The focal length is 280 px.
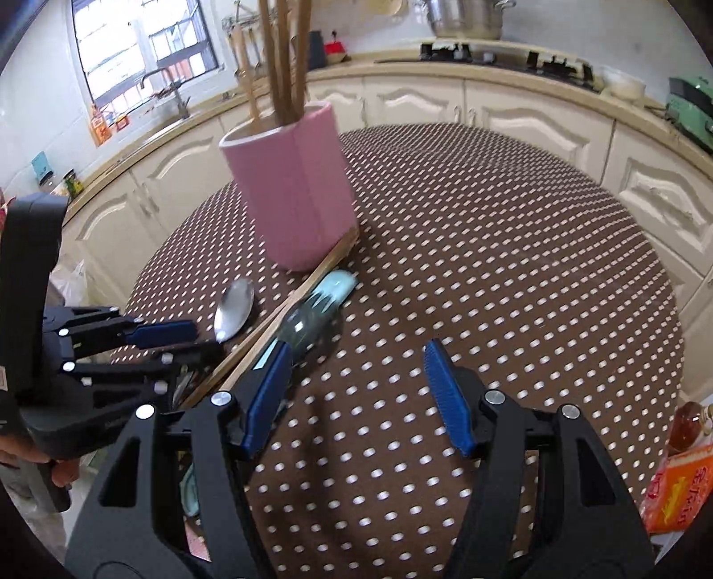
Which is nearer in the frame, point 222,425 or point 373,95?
point 222,425

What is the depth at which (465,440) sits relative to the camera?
0.063 meters

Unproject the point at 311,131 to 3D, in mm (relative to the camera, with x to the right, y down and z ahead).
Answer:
(-28, -86, 147)

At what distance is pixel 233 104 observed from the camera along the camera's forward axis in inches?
35.12

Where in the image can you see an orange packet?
(677,490)

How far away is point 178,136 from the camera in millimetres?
808

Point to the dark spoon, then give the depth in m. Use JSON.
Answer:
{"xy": [308, 329], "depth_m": 0.160}

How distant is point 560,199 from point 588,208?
0.115ft

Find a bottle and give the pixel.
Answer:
[686, 422]

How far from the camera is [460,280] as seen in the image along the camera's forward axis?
176 mm

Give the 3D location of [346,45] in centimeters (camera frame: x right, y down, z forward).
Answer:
(-8.1, -149.9, 132.5)

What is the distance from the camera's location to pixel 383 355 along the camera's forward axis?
150 millimetres

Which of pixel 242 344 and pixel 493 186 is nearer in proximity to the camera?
pixel 242 344

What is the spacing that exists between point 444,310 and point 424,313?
1.3cm

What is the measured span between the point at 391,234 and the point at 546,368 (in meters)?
0.153

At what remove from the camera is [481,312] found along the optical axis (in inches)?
6.16

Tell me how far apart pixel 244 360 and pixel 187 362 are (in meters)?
0.036

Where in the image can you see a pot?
(463, 17)

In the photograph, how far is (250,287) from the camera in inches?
7.38

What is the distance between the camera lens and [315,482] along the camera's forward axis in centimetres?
10.6

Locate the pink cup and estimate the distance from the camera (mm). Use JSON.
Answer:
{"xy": [293, 187], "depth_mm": 160}

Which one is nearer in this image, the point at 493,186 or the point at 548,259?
the point at 548,259
